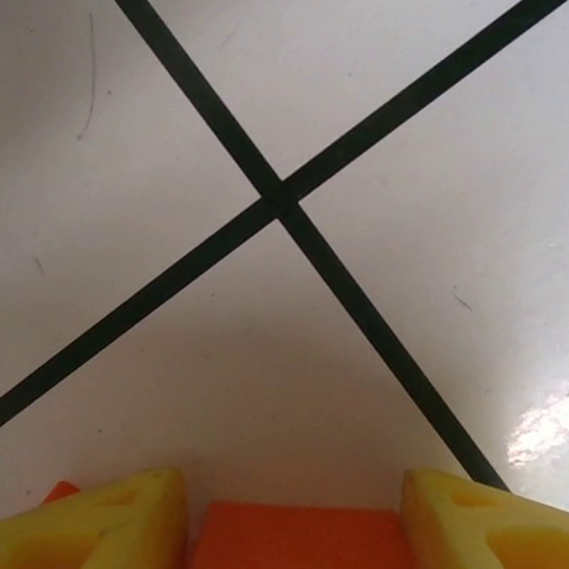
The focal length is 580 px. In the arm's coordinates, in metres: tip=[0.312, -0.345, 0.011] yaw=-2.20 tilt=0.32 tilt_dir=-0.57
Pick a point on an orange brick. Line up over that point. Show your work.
Orange brick: at (294, 568)
Spot straight below the gripper: (292, 490)
Offset right in the image: about 0.000 m
Offset up in the image: about -0.006 m
Image right, in the arm's axes = (cos(yaw), sin(yaw)) = (cos(-2.20), sin(-2.20)) = (-0.589, -0.808)
Image up, in the arm's axes = (-sin(yaw), cos(yaw)) = (0.808, -0.589)
Move = offset right * image right + offset up * image up = 0.000 * (-0.589, -0.808) + (-0.006) * (0.808, -0.589) = (-0.005, 0.004) m
New position = tip + move = (0.312, -0.345) + (-0.005, 0.004) = (0.307, -0.341) m
Distance to move = sqrt((-0.005)^2 + 0.004^2) = 0.006 m
Lined up already (within 0.02 m)? 0.006 < 0.02, so yes
